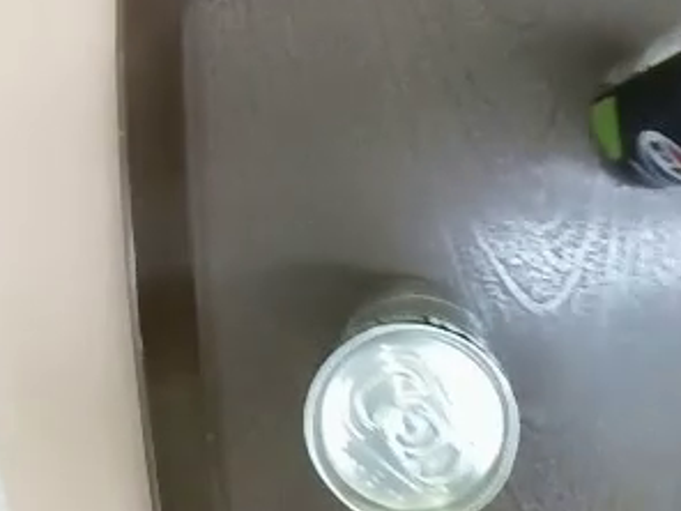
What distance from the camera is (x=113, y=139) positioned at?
317mm

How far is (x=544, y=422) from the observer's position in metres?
0.311

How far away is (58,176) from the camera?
31.9 cm

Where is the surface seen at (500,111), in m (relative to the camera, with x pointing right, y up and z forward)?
(0.058, 0.055, 0.304)

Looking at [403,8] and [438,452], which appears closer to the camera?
[438,452]

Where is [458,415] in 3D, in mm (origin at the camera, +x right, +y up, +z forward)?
(28, -38, 196)

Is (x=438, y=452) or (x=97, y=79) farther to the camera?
(x=97, y=79)

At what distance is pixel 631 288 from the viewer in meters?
0.306

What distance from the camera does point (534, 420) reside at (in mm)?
311

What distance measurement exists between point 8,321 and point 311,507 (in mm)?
147

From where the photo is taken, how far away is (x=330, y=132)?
0.309 metres

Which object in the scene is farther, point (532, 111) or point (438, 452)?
point (532, 111)

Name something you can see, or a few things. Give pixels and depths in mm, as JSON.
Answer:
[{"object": "brown tray", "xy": [265, 162], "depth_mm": 311}]

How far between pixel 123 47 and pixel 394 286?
13.4cm

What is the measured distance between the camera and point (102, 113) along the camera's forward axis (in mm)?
316

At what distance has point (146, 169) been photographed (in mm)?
298

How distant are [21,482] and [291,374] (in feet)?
0.423

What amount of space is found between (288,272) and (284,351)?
3.0cm
